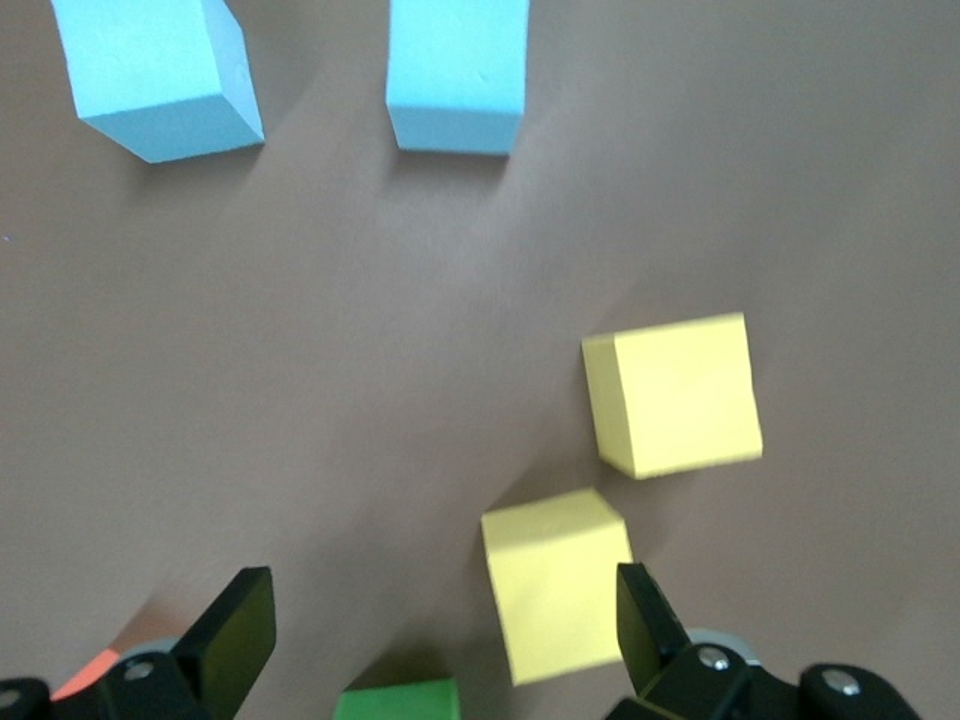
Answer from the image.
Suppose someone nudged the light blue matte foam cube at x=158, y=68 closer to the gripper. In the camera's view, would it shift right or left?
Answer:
Right
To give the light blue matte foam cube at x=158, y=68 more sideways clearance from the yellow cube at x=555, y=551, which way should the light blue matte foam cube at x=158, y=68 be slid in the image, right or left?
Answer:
Left
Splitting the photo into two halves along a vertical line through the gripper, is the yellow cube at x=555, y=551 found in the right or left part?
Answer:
Right
